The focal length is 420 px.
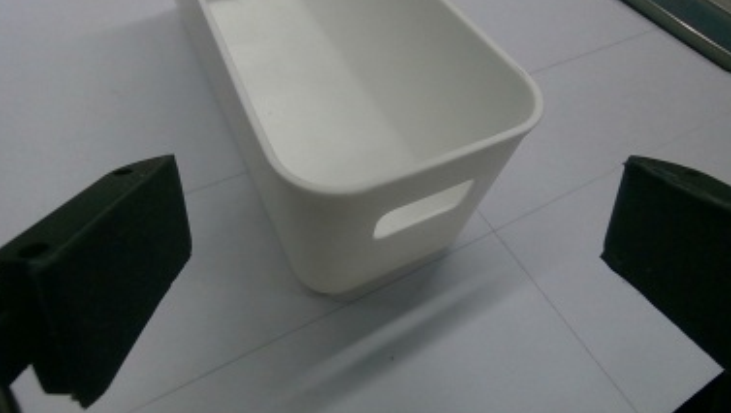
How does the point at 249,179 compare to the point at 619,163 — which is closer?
the point at 249,179

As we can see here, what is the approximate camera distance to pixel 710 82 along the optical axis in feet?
1.016

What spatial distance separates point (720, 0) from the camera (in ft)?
1.226

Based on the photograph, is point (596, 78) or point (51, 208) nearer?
point (51, 208)

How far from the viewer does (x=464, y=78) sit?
178mm

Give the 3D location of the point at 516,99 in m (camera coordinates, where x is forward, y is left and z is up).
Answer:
(0.152, -0.055, 0.039)

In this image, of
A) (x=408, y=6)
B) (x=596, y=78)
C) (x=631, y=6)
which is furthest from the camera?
(x=631, y=6)

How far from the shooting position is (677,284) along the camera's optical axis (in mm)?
73

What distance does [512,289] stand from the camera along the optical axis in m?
0.206

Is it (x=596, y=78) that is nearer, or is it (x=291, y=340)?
(x=291, y=340)

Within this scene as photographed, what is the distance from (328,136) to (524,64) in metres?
0.161

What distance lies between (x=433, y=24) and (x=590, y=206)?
0.452ft

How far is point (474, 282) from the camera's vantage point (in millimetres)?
207

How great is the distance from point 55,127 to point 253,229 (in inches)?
5.44

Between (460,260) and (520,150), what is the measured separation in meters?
0.090

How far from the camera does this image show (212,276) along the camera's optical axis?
0.656 ft

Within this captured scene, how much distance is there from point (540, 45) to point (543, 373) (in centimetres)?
24.5

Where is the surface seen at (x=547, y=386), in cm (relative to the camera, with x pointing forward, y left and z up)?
(18.2, -8.0, -7.9)

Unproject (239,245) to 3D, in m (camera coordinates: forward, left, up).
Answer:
(0.210, 0.063, -0.019)

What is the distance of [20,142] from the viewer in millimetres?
235

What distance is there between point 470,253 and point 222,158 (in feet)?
0.479

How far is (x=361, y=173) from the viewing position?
0.776ft

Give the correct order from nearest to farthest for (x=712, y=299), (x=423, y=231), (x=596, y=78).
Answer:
1. (x=712, y=299)
2. (x=423, y=231)
3. (x=596, y=78)
